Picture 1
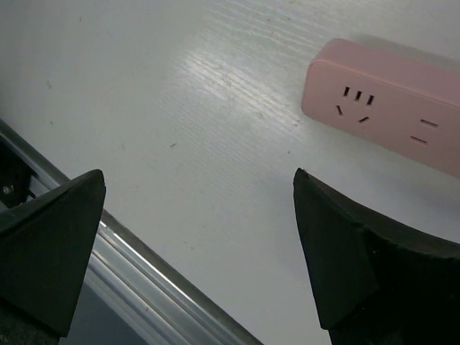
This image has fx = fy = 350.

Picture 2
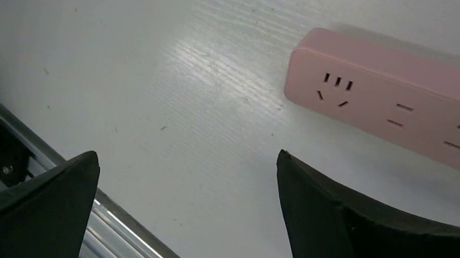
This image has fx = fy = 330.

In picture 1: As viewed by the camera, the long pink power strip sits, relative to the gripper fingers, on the right.
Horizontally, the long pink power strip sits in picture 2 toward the right.
